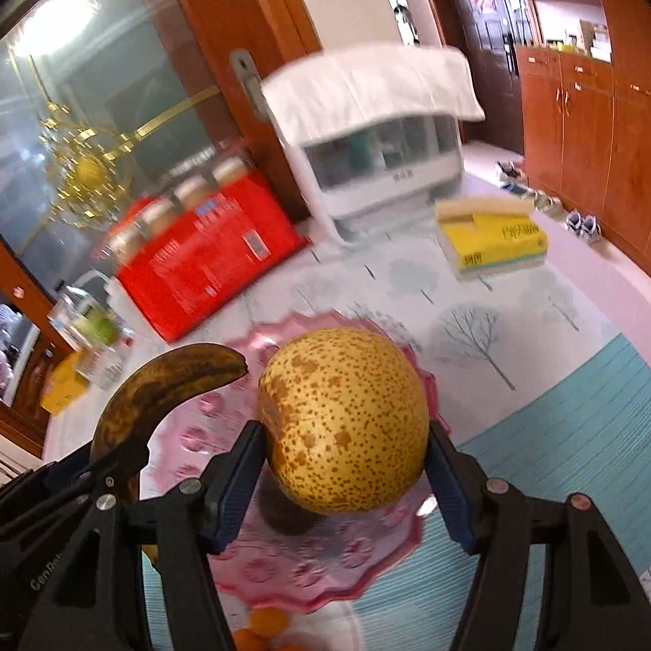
foreground pick, the banana vs the pink scalloped plate ... The banana.
more remote of the yellow pear-like fruit near x=342, y=403 and the yellow tissue pack near x=487, y=234 ... The yellow tissue pack.
the yellow pear-like fruit near x=342, y=403 width across ... 6cm.
